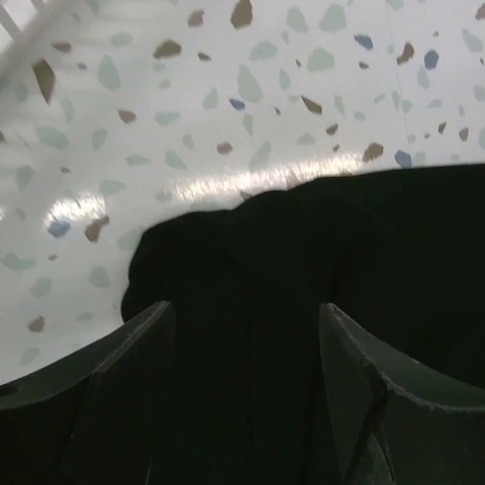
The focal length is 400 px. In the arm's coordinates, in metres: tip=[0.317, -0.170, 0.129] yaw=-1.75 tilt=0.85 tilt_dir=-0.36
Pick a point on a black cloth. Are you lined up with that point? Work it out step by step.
Black cloth: pixel (455, 262)
Going straight down, the gripper lands at: (216, 281)
Error right in the image ≈ 0.185 m
Error up in the image ≈ 0.011 m
Image right, in the arm's axes = (cos(yaw), sin(yaw)) = (cos(-1.75), sin(-1.75)) = (-0.178, -0.984)
Image up, in the arm's axes = (-sin(yaw), cos(yaw)) = (0.984, -0.178)
Move = error right × image right + error up × image up = 0.185 × (-0.178, -0.984) + 0.011 × (0.984, -0.178) = (-0.022, -0.184) m
New position = tip + move = (0.317, -0.170) + (-0.022, -0.184) = (0.295, -0.354) m
Distance to move = √((-0.022)² + (-0.184)²) = 0.185 m
Lined up (within 0.02 m)? 0.185 ≥ 0.02, so no
